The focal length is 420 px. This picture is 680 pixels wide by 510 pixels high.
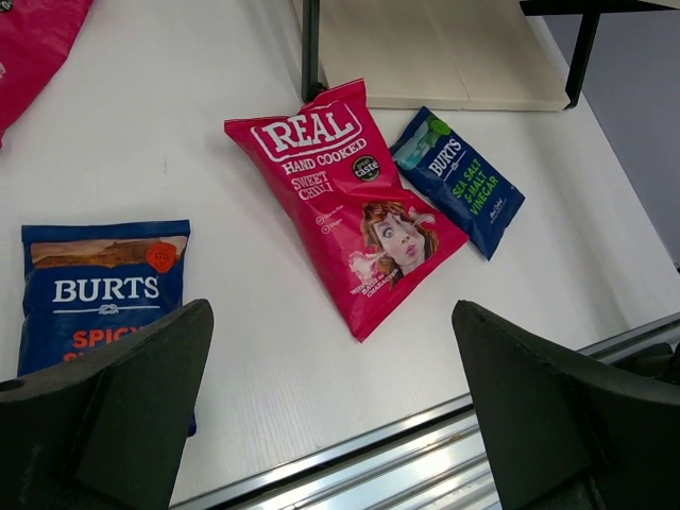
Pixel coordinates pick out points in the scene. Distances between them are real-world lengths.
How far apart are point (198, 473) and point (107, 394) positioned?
1.039 feet

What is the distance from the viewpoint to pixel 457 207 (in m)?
0.526

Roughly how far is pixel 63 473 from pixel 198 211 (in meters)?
0.384

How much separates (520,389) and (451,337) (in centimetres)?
39.9

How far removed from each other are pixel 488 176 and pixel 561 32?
0.488 m

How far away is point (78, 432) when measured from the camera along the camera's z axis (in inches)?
2.85

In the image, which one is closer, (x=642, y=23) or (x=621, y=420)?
(x=621, y=420)

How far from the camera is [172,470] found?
0.114m

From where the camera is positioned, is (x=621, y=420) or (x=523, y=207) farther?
(x=523, y=207)

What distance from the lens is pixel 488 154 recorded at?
62.2cm

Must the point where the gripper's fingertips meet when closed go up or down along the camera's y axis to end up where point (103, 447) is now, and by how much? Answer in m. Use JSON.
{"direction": "down", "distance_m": 0.018}

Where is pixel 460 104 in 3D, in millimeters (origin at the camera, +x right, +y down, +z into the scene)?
(179, -232, 619)

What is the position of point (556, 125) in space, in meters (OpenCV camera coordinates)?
(0.373, -0.231, 0.714)

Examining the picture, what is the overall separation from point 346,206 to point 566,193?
424mm

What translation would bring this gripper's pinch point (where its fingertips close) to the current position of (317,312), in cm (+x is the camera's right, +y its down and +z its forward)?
(-2.4, 3.7, 28.7)

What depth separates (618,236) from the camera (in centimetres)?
66.9

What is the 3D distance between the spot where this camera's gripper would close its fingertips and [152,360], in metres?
0.066

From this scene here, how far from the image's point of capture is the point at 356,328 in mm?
436

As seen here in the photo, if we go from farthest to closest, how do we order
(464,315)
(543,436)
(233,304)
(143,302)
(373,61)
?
(373,61) > (233,304) > (143,302) > (464,315) > (543,436)

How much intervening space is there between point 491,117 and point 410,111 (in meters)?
0.155

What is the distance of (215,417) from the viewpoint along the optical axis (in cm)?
36.7

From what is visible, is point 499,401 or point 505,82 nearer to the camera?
point 499,401

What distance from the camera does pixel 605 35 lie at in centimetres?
80.0

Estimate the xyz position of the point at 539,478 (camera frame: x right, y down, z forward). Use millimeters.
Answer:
(43, 48, 90)

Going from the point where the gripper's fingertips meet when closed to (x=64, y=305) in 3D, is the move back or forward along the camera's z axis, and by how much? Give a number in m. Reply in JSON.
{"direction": "forward", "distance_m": 0.174}

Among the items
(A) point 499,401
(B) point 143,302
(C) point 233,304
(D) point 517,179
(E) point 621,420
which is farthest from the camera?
(D) point 517,179

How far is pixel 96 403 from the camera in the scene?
0.078 meters
